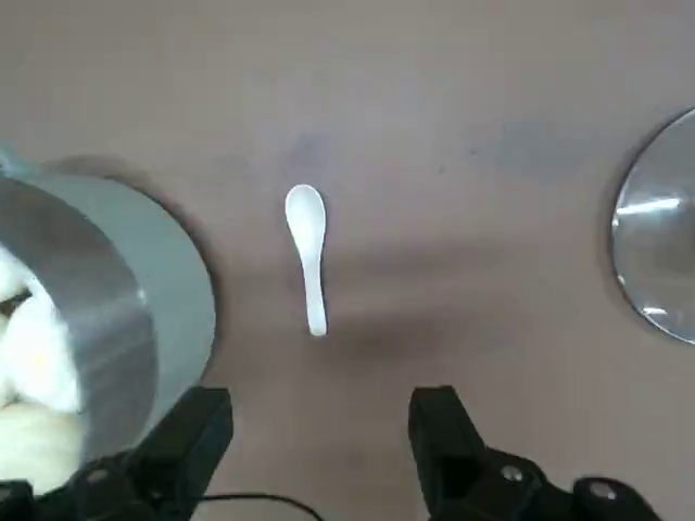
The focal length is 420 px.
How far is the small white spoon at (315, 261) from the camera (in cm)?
40.4
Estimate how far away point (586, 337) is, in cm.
41.4
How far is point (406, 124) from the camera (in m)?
0.39
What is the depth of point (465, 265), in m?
0.40
